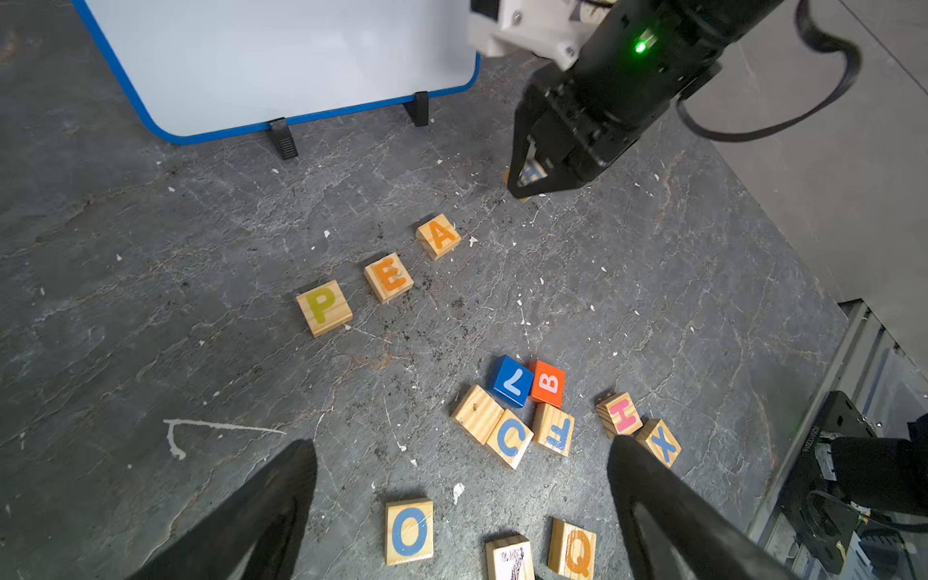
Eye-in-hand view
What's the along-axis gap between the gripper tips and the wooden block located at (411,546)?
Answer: 0.048 m
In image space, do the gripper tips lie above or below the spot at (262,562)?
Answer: Above
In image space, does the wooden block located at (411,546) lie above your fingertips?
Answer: No
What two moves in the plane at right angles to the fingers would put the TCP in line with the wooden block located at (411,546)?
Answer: Left 0.033 m, down 0.147 m
